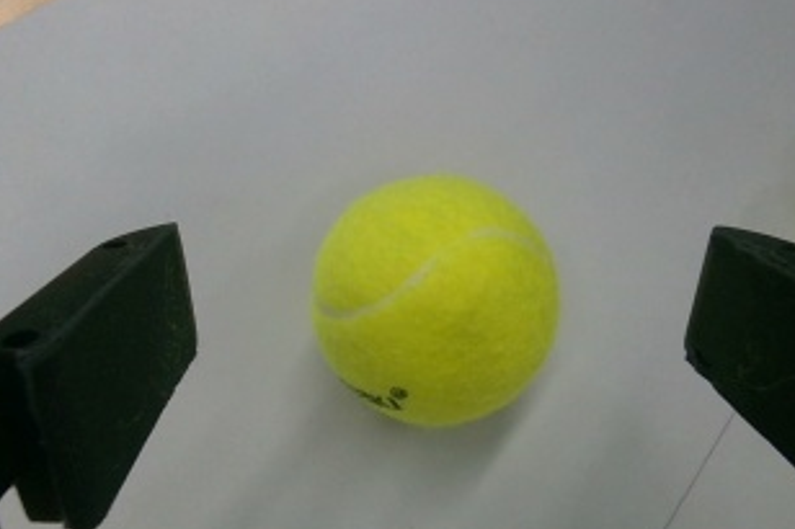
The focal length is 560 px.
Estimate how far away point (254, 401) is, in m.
0.17
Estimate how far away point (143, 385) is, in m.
0.08
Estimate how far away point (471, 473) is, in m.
0.17
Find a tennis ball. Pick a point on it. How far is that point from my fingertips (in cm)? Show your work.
Where the fingertips would meet: pixel (429, 275), depth ≈ 10.8 cm
Tennis ball: pixel (434, 313), depth ≈ 12.1 cm
Ahead = object depth - fingertip depth = 12.1 - 10.8 = 1.3 cm
Right of the fingertips ≈ 0.2 cm
Down from the fingertips ≈ 0.8 cm
Distance = √(ahead² + right² + down²) = √(1.3² + 0.2² + 0.8²) = 1.5 cm
